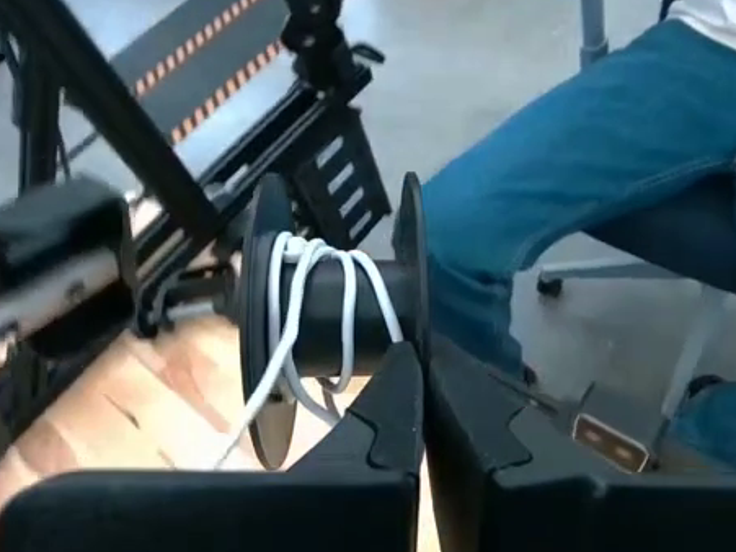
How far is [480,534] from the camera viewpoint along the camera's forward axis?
0.213ft

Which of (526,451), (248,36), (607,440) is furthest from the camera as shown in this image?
(248,36)

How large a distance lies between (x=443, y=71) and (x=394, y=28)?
1.343 ft

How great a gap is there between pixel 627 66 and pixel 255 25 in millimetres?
2120

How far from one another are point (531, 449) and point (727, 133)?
72.8cm

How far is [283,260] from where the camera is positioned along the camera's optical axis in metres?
0.126

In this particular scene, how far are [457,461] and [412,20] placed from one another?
229.6 centimetres

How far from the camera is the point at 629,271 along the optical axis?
3.534ft

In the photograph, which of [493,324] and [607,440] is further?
[493,324]

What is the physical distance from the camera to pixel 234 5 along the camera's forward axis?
257.2 centimetres

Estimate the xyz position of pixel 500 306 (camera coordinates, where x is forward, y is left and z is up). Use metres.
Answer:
(0.670, -0.168, -0.038)

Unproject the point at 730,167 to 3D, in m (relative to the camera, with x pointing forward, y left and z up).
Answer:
(0.658, -0.460, 0.138)

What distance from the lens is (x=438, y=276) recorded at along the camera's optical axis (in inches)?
24.85

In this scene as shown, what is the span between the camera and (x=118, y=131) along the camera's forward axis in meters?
0.444

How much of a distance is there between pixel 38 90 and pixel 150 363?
0.801ft

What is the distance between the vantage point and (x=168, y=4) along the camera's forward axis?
2.728 meters

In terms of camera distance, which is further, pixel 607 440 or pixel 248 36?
pixel 248 36

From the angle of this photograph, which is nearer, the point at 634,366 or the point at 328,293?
the point at 328,293

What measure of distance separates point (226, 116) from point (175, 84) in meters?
0.385

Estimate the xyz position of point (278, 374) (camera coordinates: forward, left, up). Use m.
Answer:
(0.122, 0.021, -0.023)

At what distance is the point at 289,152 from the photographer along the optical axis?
601 mm

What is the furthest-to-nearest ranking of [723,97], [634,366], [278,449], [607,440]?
1. [634,366]
2. [723,97]
3. [607,440]
4. [278,449]

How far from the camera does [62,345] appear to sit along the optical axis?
0.174m
